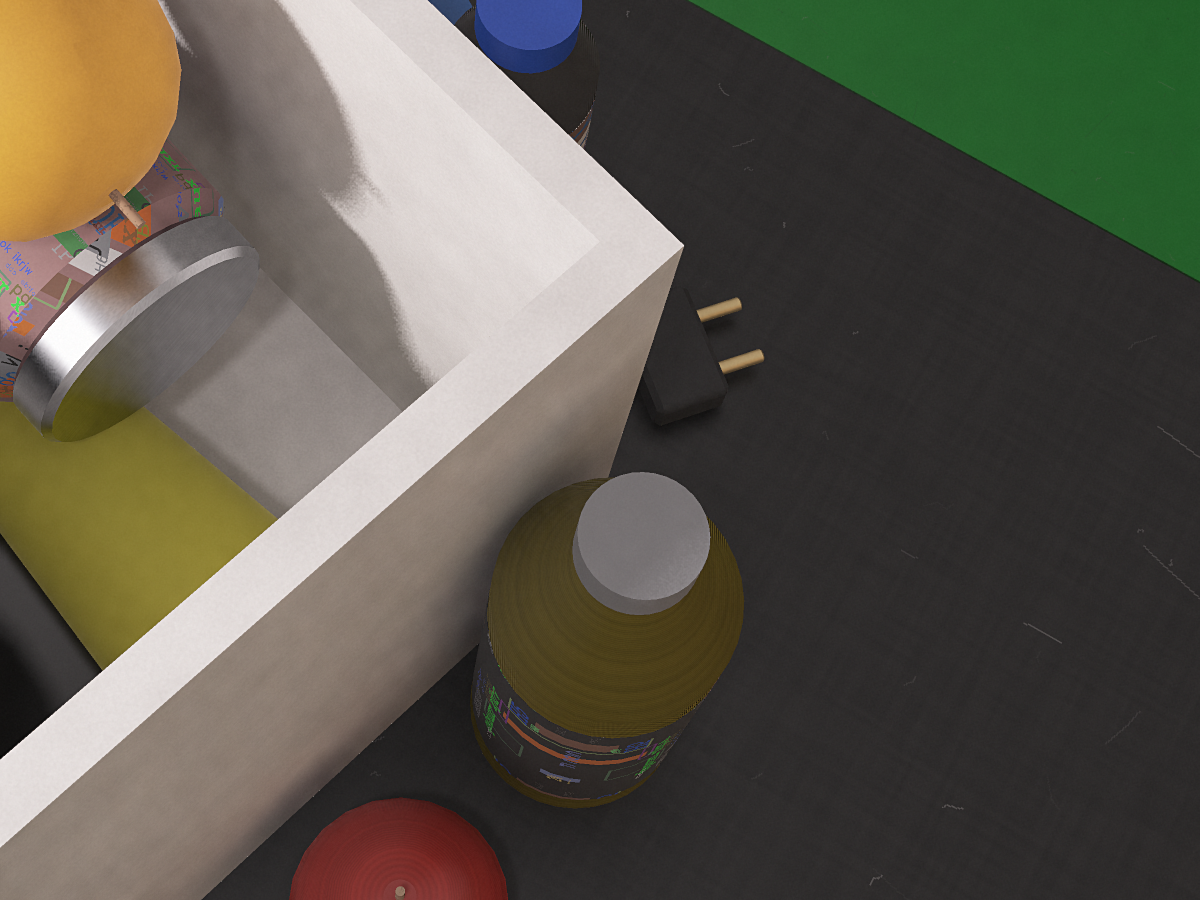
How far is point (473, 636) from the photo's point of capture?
0.615 metres

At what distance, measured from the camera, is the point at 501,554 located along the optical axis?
0.514 m

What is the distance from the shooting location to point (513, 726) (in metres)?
0.553

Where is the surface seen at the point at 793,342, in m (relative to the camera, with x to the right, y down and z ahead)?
(0.063, -0.035, 0.676)

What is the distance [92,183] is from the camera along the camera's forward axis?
0.468 metres

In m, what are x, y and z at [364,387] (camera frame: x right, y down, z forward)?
(-0.074, -0.020, 0.653)

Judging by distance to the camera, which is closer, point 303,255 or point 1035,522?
point 303,255

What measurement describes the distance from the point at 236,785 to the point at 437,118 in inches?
6.82

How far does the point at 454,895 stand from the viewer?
0.554 metres

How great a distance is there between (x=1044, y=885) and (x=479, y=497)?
0.252 m

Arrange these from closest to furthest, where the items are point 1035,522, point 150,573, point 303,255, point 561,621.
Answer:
point 561,621, point 150,573, point 303,255, point 1035,522

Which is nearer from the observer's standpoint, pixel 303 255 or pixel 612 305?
pixel 612 305

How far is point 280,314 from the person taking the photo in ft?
2.160

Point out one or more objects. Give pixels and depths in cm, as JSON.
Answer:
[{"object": "plug", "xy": [687, 361], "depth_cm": 65.4}]

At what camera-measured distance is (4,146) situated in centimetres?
45.0

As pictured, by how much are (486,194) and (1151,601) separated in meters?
0.296

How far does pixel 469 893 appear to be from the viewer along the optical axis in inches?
21.92

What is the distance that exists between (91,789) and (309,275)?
0.251 m
